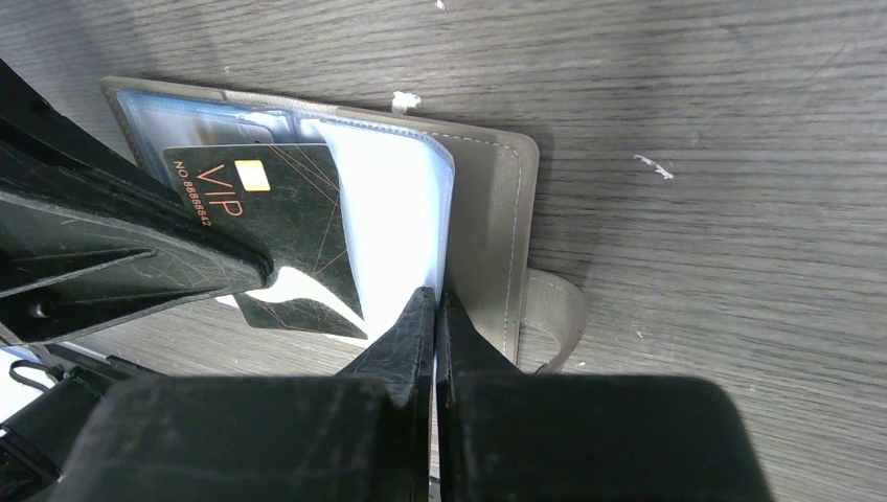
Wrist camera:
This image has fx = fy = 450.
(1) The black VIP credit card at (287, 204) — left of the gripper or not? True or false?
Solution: true
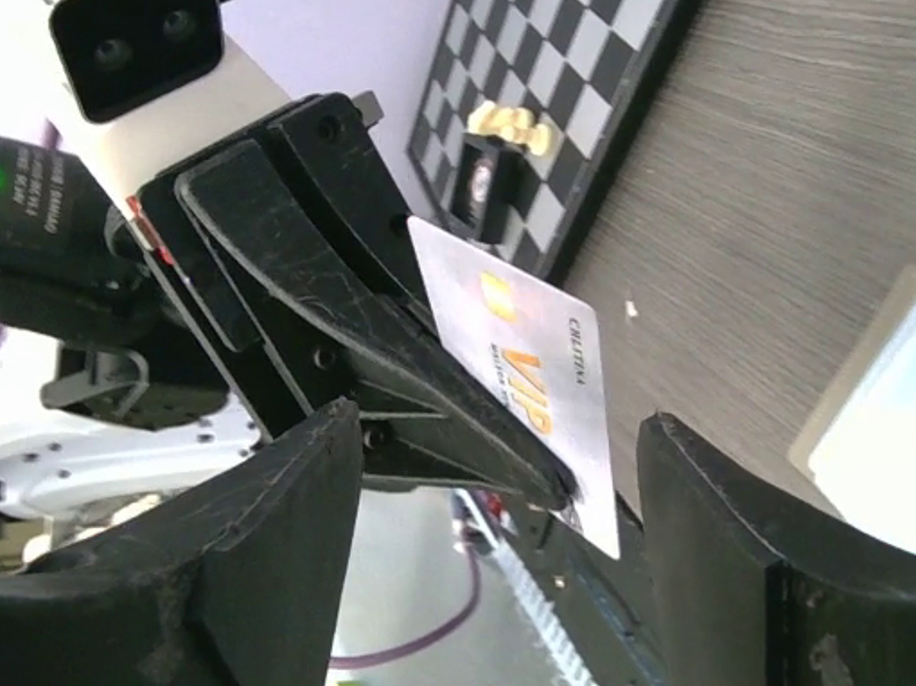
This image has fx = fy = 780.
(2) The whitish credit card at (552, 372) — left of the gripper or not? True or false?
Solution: false
